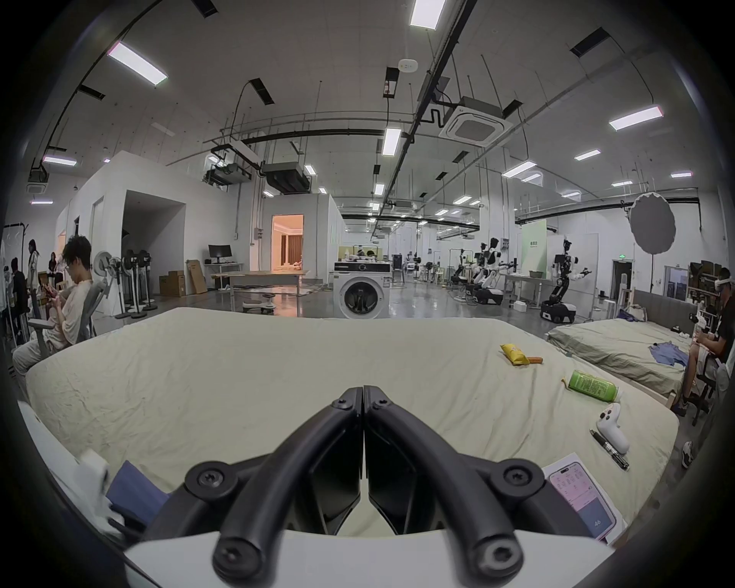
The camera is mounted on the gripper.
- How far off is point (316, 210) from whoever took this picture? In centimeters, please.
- 674.8 cm
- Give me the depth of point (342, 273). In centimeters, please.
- 219.7 cm
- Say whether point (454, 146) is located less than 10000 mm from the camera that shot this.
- yes
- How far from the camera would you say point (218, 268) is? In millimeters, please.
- 5435 mm
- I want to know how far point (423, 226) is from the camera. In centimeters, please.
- 829.5 cm
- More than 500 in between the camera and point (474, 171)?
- no
